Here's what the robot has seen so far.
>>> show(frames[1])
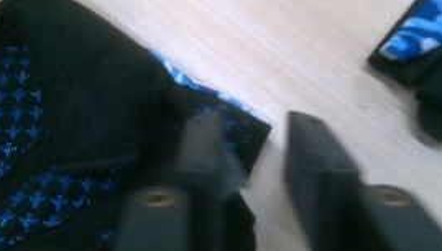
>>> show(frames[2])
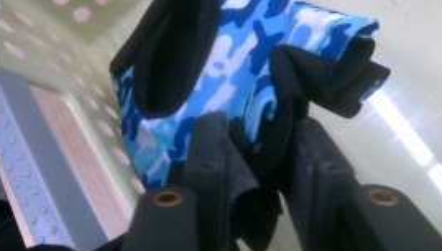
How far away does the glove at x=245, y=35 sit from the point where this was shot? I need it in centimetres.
9.7

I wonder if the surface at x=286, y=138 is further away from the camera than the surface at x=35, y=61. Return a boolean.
False

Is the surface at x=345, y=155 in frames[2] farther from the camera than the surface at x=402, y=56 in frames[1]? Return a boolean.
True

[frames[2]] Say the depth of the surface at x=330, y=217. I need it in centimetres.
7.1

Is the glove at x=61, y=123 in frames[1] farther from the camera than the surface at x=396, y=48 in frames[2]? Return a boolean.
False

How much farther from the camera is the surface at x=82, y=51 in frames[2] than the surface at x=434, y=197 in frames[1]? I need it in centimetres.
8.5

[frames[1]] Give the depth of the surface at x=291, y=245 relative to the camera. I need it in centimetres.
10.8

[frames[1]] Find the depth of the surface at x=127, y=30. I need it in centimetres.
14.3

